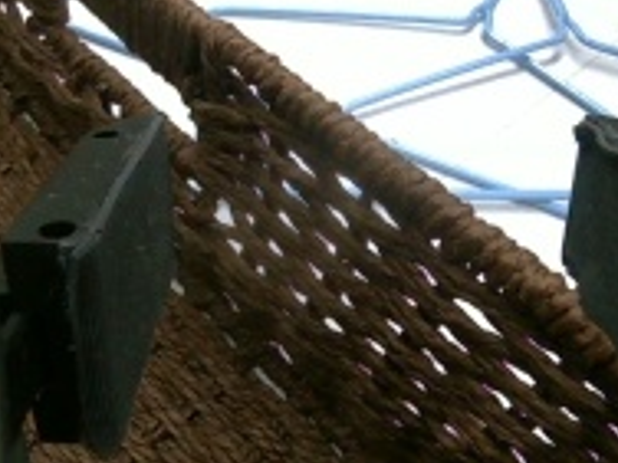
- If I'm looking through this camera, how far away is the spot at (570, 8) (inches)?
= 15.5
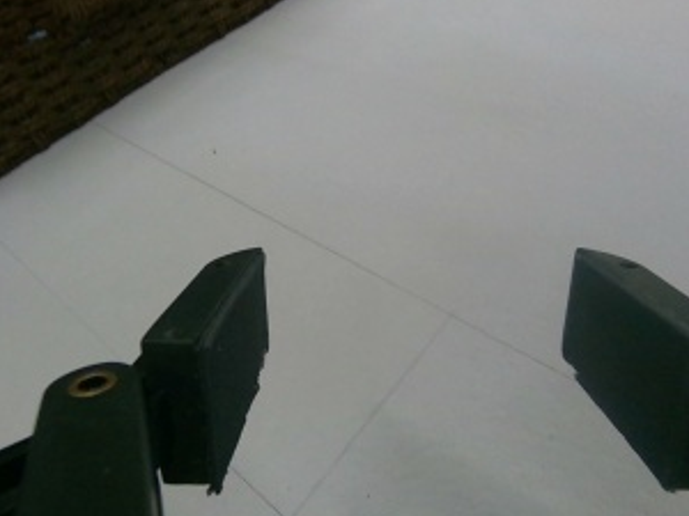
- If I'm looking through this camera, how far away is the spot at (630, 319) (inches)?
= 3.0
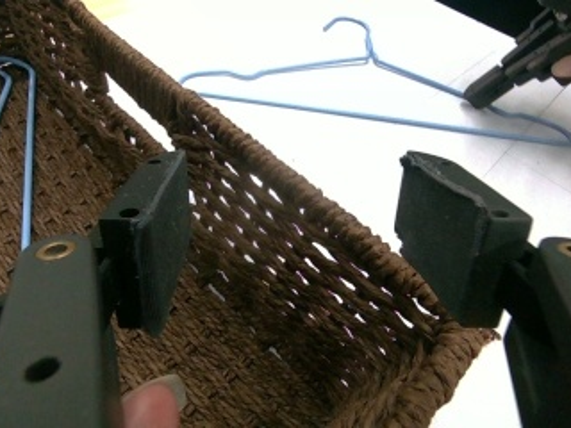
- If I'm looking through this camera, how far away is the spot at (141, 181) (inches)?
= 3.6
